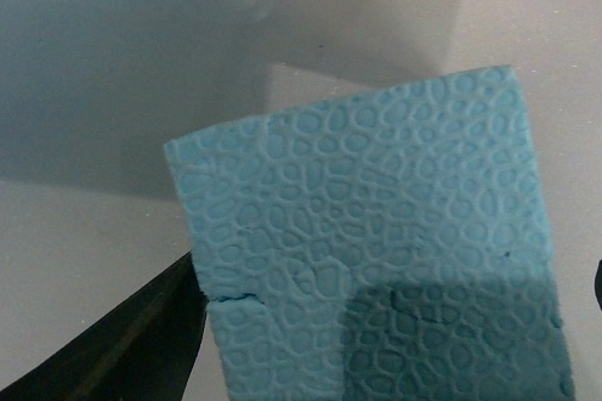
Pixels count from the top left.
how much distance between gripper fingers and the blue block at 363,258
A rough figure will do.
3cm

